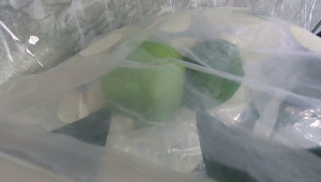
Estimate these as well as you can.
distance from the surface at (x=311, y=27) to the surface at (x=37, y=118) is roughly 556 mm
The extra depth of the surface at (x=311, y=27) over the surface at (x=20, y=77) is 257 mm.
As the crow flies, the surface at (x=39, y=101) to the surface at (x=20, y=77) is 23 mm.
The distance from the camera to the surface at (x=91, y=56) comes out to 148 mm.
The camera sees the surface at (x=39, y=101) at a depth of 138 mm.
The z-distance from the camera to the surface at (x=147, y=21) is 175 mm.
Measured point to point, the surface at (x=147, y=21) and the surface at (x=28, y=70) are 119 mm apart.
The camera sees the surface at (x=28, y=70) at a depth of 132 mm.
